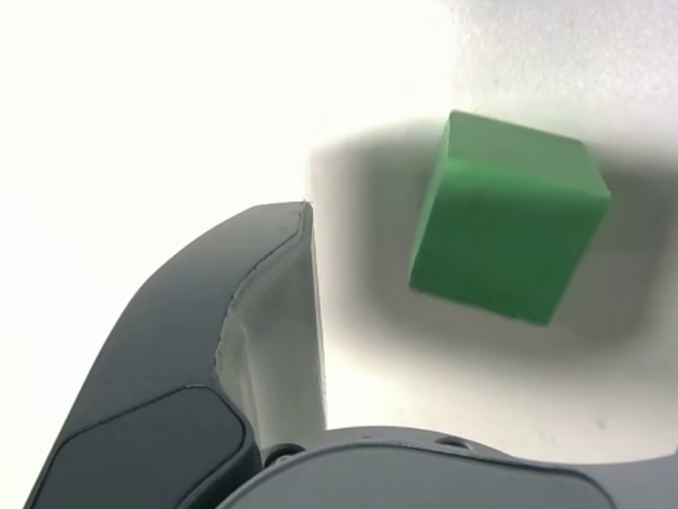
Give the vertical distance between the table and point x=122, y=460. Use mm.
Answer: It's 133 millimeters up.
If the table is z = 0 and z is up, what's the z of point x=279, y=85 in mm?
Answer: Its height is 0 millimeters.
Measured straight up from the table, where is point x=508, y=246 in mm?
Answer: It's 42 millimeters up.
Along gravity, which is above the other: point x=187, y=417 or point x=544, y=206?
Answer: Point x=187, y=417 is higher.
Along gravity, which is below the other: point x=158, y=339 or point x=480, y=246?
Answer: Point x=480, y=246 is lower.
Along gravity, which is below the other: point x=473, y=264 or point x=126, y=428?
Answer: Point x=473, y=264 is lower.
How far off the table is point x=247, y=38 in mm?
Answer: It's 0 millimeters up.
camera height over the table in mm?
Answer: It's 169 millimeters up.
